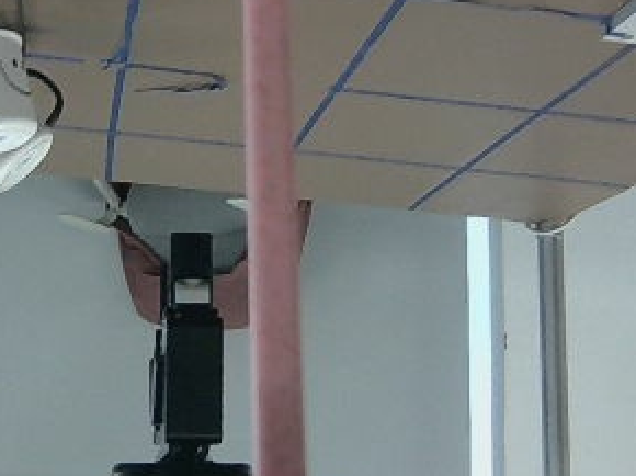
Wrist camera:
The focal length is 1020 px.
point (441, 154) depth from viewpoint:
1.35m
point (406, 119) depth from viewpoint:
1.23m
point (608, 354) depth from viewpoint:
2.83m
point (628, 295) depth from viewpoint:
2.87m
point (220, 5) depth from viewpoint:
0.93m
